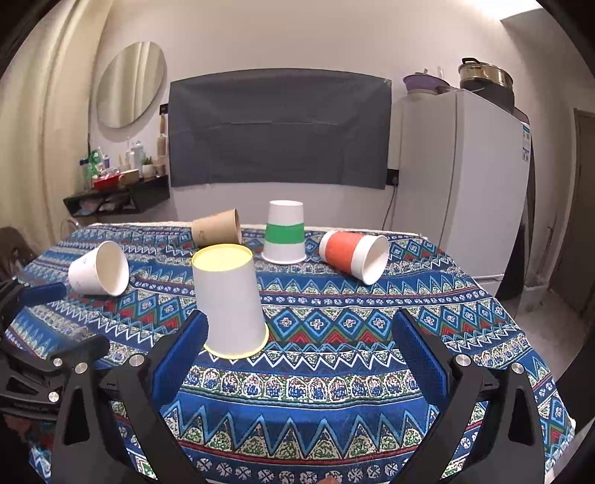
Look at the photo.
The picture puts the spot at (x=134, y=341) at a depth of 188 mm.
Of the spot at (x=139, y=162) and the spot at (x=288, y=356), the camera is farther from the spot at (x=139, y=162).
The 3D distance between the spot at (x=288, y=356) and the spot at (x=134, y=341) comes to 170 mm.
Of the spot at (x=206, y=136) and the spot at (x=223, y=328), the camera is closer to the spot at (x=223, y=328).
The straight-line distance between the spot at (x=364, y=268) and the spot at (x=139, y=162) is 1330 mm.
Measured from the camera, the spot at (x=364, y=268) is 320 mm away.
